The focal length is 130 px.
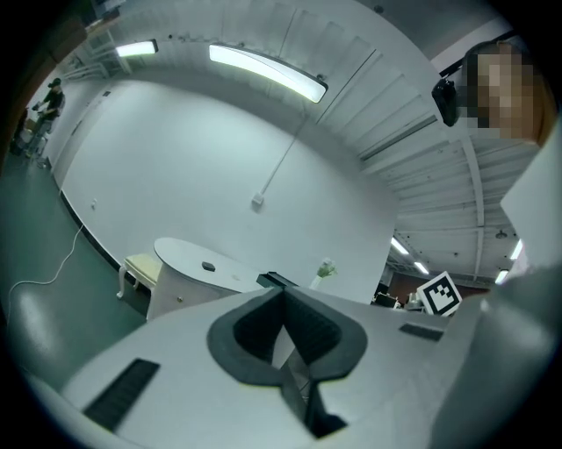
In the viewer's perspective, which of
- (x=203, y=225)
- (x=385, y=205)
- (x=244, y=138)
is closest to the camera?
(x=203, y=225)

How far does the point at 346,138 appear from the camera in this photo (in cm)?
139.8

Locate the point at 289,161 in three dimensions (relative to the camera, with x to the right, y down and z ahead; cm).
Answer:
(8.2, -63.5, 127.2)

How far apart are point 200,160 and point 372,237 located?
2.15 m

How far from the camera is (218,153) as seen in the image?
3.584ft

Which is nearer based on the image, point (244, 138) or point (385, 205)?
point (244, 138)

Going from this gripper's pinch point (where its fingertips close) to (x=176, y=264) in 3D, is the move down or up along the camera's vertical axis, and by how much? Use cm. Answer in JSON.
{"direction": "down", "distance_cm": 12.5}

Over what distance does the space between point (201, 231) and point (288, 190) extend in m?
0.87

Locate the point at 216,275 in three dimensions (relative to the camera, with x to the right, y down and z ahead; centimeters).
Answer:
(-33.6, 27.0, 62.2)

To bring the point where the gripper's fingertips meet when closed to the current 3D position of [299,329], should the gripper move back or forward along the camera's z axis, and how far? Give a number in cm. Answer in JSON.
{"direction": "back", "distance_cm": 2.8}

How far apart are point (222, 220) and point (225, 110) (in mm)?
1225

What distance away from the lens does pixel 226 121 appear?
112.0cm

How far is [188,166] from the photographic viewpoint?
101.6cm

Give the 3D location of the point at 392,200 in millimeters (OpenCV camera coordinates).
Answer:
(1761, -374, 1710)

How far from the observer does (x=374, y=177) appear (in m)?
1.61

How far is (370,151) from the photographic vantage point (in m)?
1.37

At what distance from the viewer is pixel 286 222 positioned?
4.043 feet

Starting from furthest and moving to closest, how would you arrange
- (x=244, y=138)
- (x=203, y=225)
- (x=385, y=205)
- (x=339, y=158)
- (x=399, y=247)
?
(x=399, y=247)
(x=385, y=205)
(x=339, y=158)
(x=244, y=138)
(x=203, y=225)

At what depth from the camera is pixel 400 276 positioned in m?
4.38

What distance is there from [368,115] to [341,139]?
49.4cm

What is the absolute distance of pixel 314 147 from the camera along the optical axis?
1363mm

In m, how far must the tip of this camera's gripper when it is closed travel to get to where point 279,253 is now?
1.11

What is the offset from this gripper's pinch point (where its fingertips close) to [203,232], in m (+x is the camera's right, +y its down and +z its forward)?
(-0.674, 0.022, 0.925)

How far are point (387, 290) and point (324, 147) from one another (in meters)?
6.02

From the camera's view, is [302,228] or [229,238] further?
[302,228]

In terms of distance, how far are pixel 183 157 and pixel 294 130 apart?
1201 millimetres
